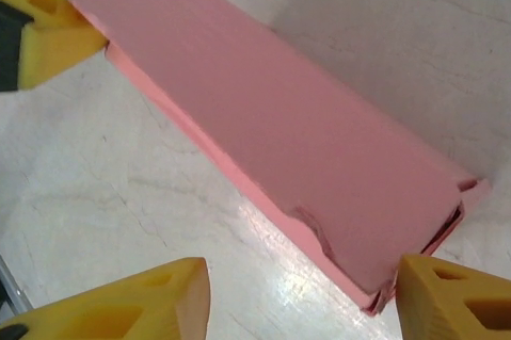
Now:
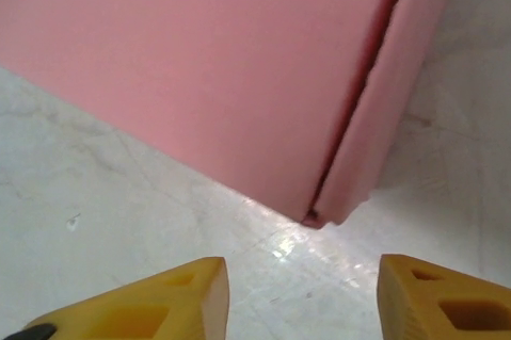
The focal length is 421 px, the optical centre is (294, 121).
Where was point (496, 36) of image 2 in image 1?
[501, 218]
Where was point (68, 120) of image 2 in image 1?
[215, 203]
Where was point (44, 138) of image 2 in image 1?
[193, 210]
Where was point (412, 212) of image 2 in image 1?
hidden
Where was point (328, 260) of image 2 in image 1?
[386, 328]
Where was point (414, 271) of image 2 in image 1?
on the gripper
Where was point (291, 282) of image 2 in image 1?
[360, 338]
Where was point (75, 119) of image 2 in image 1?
[220, 204]
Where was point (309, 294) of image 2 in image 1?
out of view
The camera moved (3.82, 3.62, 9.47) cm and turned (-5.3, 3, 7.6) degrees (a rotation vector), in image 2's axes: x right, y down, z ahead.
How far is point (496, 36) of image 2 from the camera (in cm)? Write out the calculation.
Match in image 1: (501, 218)
Lens distortion: small
Corrected for the turn = (501, 218) rotated by (5.3, -3, -7.6) degrees = (480, 150)
Shift in y = 150 - 36 = 114 px
Pixels from centre = 150 - 121 = 29 px
Depth = (focal length * move down - pixels from centre * move ahead) / shift = (421 * 3.62 - 29 * 9.47) / 114 = (1524.02 - 274.63) / 114 = 1249.39 / 114 = 11.0 cm
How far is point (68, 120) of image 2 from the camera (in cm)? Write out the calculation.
Match in image 1: (215, 203)
Lens distortion: small
Corrected for the turn = (215, 203) rotated by (5.3, -3, -7.6) degrees = (202, 175)
Shift in x = 202 - 68 = 134 px
Pixels from centre = 202 - 294 = -92 px
Depth = (focal length * move right - pixels from centre * move ahead) / shift = (421 * 3.82 - (-92) * 9.47) / 134 = (1608.22 - (-871.24)) / 134 = 2479.46 / 134 = 18.5 cm
